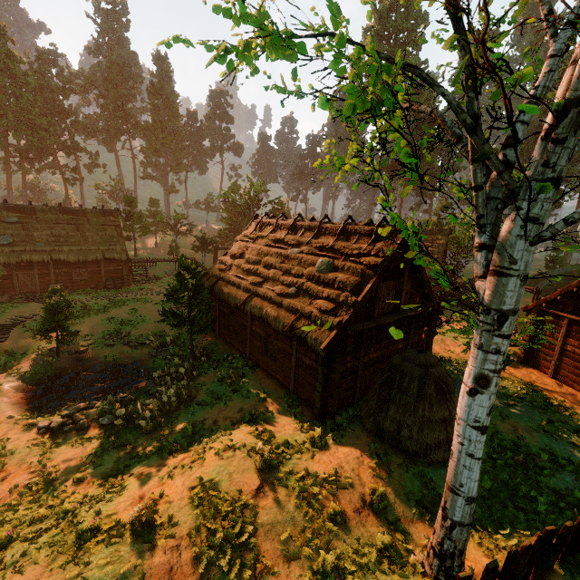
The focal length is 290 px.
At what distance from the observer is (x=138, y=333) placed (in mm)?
20672

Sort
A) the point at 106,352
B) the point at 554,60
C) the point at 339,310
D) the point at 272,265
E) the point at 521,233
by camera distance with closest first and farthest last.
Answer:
the point at 521,233
the point at 554,60
the point at 339,310
the point at 272,265
the point at 106,352

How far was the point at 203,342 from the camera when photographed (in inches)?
740

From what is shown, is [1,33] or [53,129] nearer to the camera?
[1,33]

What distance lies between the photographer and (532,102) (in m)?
5.06

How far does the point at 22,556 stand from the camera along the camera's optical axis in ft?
20.4

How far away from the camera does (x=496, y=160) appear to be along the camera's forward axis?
4395 mm

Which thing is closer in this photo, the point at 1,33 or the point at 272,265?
the point at 272,265

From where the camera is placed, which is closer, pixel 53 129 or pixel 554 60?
pixel 554 60

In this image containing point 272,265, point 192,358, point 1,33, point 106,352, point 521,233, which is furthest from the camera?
point 1,33

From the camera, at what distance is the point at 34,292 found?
87.4 feet

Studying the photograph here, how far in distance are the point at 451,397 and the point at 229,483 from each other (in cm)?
745

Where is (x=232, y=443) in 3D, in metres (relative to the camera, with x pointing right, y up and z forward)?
(-1.83, -4.89, 9.23)

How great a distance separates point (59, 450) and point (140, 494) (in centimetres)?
572

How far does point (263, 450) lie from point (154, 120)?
224ft

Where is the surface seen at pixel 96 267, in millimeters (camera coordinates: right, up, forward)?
(-19411, 2227, 29094)

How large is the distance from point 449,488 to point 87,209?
36.9 metres

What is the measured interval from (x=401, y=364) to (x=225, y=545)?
280 inches

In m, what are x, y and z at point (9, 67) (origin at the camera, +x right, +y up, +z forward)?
(-37.81, 29.99, 39.09)

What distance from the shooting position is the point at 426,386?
937 centimetres

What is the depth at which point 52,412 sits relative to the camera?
43.4 feet

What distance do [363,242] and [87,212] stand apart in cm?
3063

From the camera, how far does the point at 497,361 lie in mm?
4988
